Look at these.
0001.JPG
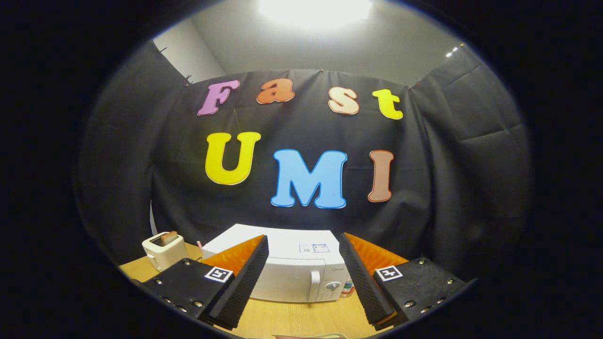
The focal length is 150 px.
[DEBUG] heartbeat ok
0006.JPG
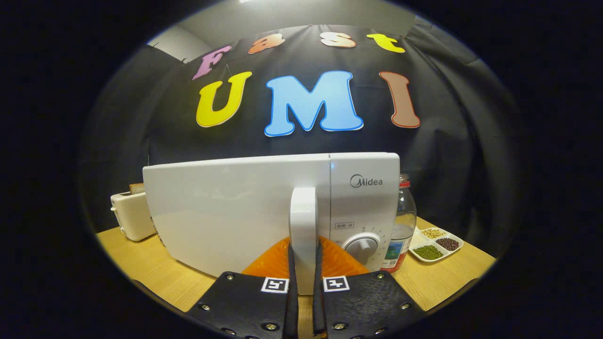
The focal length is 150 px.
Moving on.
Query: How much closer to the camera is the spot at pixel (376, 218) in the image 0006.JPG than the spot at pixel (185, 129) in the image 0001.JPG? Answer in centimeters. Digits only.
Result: 56.0
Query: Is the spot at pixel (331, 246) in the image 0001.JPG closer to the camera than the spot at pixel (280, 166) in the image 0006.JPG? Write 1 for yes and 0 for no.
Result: 0
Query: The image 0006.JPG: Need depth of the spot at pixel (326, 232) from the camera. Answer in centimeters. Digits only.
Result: 14.3
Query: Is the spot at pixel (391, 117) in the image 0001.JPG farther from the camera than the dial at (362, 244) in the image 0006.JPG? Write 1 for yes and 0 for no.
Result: 1
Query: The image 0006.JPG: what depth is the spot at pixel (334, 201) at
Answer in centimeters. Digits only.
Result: 13.8
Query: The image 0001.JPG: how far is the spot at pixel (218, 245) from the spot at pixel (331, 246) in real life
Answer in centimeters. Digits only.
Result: 35.3
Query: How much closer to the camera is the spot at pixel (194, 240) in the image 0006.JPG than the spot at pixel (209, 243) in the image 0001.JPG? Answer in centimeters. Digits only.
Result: 20.5
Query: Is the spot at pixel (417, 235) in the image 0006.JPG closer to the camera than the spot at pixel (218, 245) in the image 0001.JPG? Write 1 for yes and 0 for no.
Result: 1
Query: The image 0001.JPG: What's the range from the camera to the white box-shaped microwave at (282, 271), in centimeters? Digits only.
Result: 31.5
